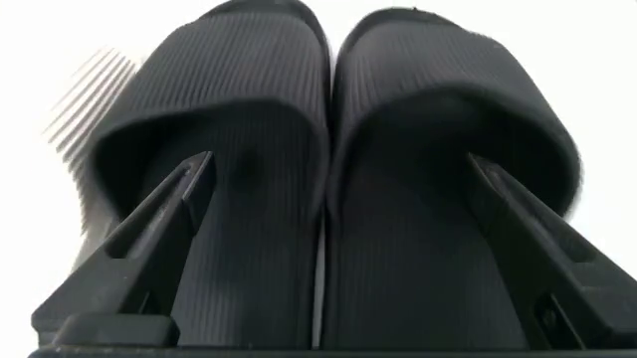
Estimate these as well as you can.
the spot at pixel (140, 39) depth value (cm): 24
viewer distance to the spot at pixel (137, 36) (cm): 24
